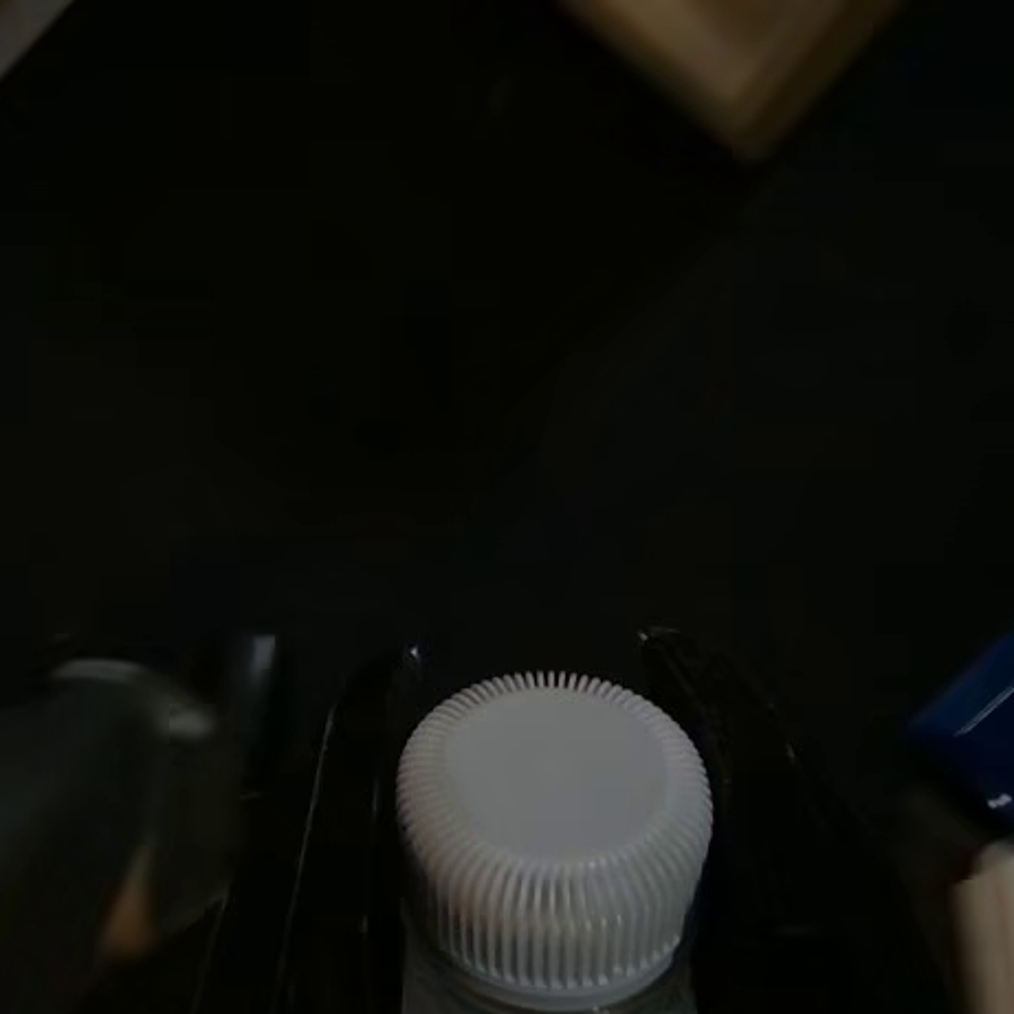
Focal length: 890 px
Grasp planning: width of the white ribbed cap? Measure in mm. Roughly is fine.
24 mm
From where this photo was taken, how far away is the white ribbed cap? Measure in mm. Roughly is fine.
71 mm
